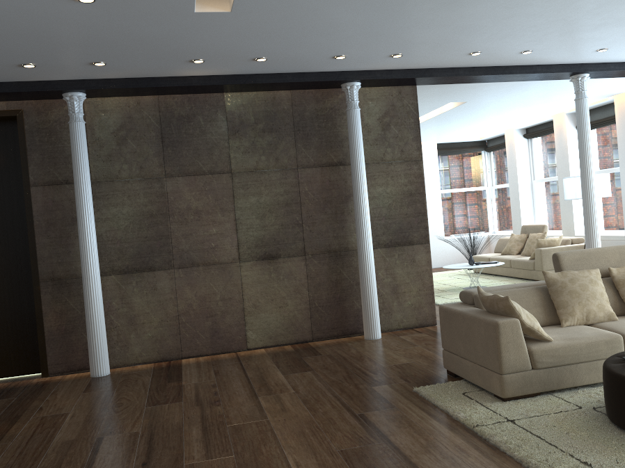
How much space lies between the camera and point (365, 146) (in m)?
7.24

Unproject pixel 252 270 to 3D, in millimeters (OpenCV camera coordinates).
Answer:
(-677, 407, 6963)

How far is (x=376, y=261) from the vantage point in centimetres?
727

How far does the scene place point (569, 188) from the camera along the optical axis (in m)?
9.71

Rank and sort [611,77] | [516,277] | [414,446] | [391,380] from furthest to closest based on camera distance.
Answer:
1. [516,277]
2. [611,77]
3. [391,380]
4. [414,446]

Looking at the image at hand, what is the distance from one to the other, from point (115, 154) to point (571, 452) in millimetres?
5246

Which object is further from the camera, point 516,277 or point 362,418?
point 516,277

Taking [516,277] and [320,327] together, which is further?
[516,277]

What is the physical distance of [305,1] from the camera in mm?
4493

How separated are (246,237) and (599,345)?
386 cm

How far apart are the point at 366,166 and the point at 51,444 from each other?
14.5 ft

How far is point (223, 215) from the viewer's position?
271 inches

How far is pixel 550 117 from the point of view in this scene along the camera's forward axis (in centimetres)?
1207

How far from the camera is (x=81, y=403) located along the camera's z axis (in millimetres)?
5346

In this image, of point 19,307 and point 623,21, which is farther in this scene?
point 19,307

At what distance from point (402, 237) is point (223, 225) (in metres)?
2.11

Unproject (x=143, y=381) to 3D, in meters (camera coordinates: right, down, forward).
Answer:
(-1.62, 1.41, 5.95)

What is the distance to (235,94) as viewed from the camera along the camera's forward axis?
6.92m

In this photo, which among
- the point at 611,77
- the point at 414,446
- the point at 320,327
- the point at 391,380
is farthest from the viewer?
the point at 611,77

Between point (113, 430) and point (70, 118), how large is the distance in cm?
331

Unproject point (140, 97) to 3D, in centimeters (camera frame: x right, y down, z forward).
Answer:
(-186, -148, 670)

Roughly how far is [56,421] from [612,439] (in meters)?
3.96

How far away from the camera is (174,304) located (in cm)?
678
